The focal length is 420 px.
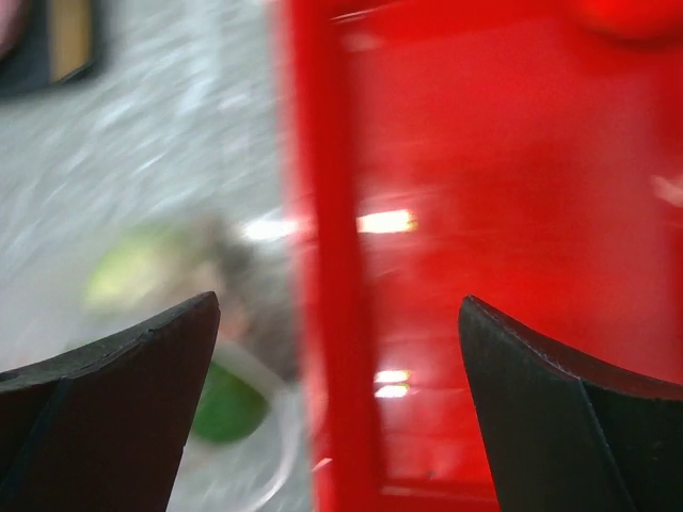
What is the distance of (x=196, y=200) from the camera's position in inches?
15.60

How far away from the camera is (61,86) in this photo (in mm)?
444

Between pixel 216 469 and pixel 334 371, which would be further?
pixel 216 469

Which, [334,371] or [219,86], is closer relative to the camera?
[334,371]

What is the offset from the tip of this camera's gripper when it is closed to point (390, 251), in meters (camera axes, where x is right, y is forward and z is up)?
(0.038, 0.191, 0.021)

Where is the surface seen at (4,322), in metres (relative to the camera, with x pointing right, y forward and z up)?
(-0.386, 0.464, -0.077)

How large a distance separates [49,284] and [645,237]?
0.554m

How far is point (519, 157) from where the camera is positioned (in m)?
0.314

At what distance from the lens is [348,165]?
350 mm

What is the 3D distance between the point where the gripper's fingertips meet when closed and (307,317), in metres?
0.136

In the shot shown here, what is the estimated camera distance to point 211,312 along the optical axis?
0.147 m

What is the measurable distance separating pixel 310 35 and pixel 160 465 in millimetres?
311

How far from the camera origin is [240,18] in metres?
0.386

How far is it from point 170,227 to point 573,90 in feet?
1.196

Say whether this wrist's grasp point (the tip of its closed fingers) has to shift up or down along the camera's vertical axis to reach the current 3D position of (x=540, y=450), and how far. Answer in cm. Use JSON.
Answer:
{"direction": "down", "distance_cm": 2.1}

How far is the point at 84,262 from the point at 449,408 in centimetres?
38.7

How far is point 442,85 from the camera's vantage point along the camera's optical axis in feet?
1.086

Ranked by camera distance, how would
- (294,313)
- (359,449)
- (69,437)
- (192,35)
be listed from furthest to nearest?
(192,35) > (294,313) > (359,449) > (69,437)

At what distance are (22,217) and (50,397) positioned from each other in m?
0.503

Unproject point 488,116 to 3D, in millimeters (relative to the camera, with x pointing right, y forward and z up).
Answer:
(106, 321, 106)

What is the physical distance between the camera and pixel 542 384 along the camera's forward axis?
8.3cm

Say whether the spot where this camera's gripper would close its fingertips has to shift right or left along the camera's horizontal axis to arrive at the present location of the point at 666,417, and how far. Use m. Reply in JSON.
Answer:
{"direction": "right", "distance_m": 0.044}

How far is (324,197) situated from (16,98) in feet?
1.311

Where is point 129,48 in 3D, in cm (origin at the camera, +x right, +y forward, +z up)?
(-22.4, 42.1, 20.9)

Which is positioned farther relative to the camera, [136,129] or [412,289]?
[136,129]

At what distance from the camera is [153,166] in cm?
41.1

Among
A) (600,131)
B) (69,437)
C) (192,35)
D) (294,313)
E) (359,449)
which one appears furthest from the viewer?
(192,35)
